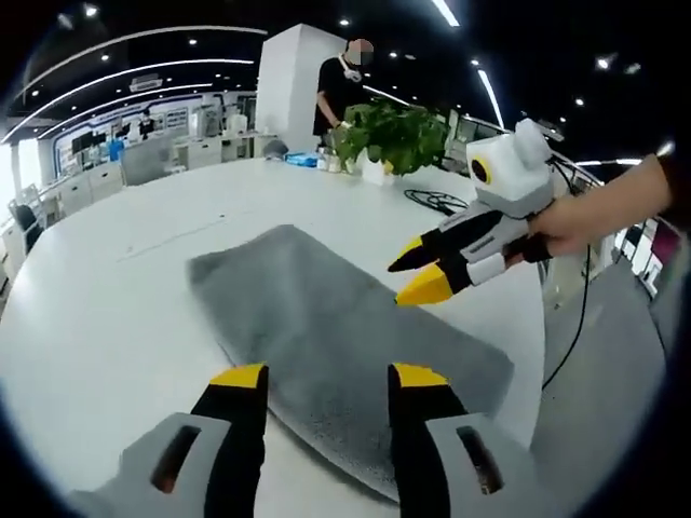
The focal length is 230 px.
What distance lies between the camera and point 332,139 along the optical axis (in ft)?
2.27

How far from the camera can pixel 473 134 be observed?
4.80 metres

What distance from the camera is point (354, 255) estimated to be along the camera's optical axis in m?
0.34

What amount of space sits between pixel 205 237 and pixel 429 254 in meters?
0.34

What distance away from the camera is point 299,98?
8.426 feet

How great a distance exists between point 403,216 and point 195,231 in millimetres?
439

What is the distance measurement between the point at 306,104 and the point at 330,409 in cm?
348.7

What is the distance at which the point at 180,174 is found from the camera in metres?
0.71

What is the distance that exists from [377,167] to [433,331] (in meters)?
0.61

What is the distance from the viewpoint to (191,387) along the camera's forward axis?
5.65 inches

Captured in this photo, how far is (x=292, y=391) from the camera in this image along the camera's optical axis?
0.16 meters

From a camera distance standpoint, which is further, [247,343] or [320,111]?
[320,111]

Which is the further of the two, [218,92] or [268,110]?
[218,92]

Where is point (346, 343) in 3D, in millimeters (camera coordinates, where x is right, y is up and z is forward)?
(8, -77, 208)

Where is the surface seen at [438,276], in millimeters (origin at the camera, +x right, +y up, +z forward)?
(80, -11, 169)

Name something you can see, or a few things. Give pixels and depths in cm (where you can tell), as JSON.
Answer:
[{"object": "coiled black cable", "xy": [437, 201]}, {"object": "large white round-edged table", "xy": [97, 324]}, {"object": "grey towel", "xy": [324, 324], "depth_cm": 22.4}]

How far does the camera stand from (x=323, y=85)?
4.198 feet

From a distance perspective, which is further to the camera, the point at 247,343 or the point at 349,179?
the point at 349,179
